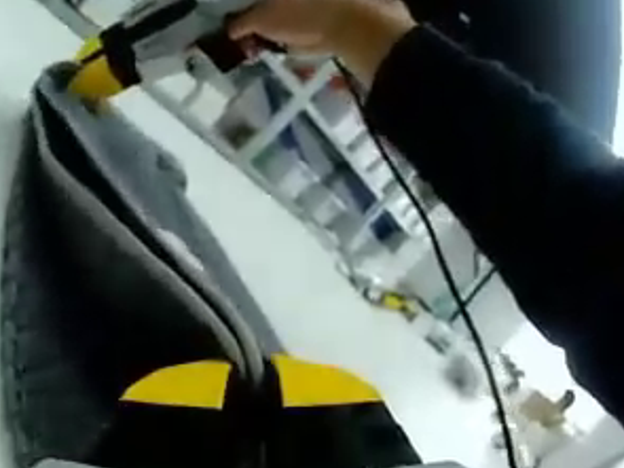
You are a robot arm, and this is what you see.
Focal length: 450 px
Can you tell me which is farther away, pixel (193, 195) or pixel (333, 358)? -> pixel (193, 195)
Distance of pixel (612, 45) from the lens (centimetres)? -> 247.3
Is the camera closer to pixel (45, 284) than to pixel (227, 401)? Reply YES or NO. -> NO
So how far away from us is pixel (106, 56) in this picture (centimetres)? -> 28.0
what is distance of pixel (182, 293) to the camera
[centimetres] -> 12.8
